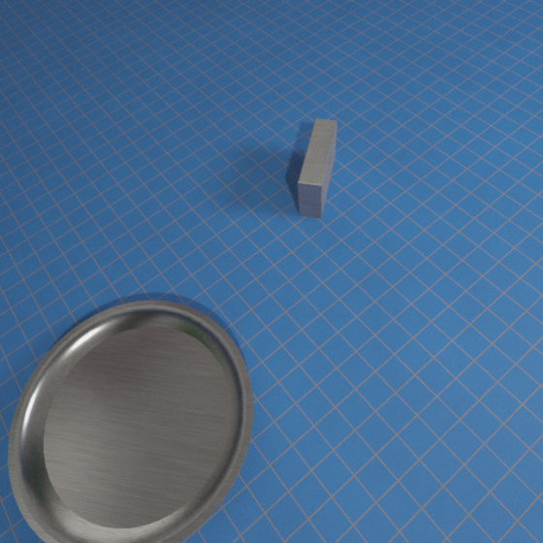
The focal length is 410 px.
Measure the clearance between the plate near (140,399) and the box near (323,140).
105 millimeters
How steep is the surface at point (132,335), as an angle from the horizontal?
0°
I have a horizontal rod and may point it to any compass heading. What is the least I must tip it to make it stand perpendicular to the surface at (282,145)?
90°
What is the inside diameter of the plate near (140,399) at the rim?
138 millimeters
